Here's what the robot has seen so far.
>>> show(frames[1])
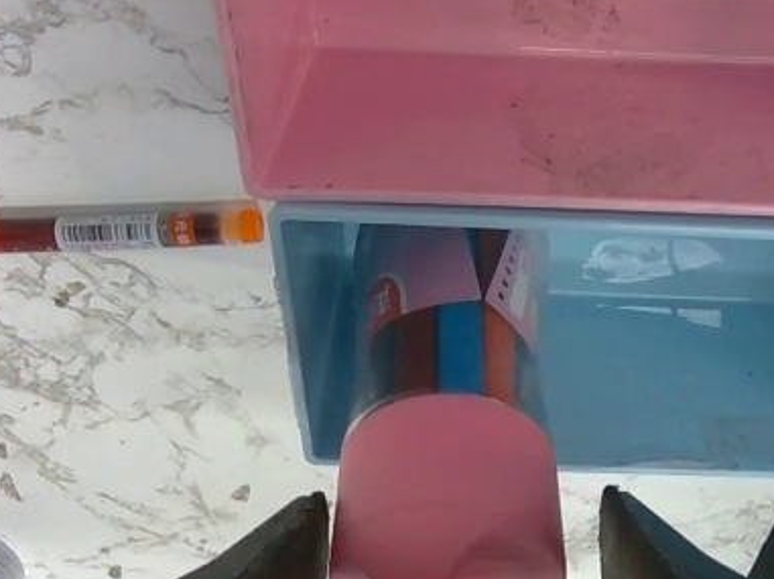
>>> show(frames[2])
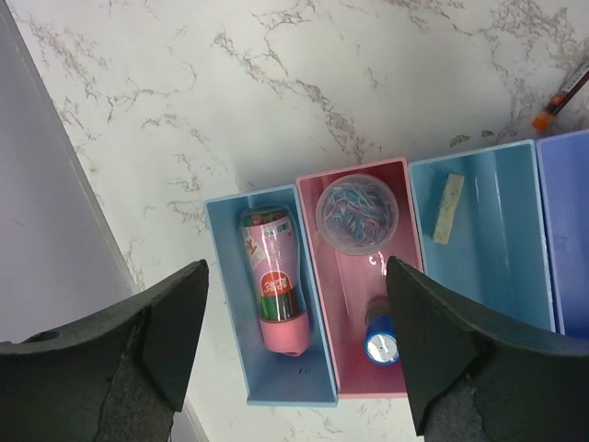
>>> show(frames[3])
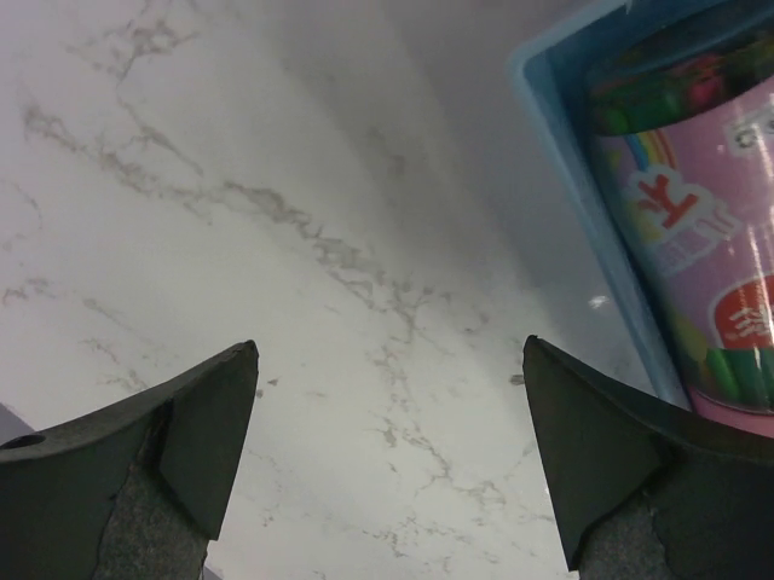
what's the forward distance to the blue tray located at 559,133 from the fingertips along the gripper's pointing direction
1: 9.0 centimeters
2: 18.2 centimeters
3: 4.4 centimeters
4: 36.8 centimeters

3

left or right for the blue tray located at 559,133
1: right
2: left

1

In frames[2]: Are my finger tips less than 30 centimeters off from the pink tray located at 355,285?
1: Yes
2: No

1

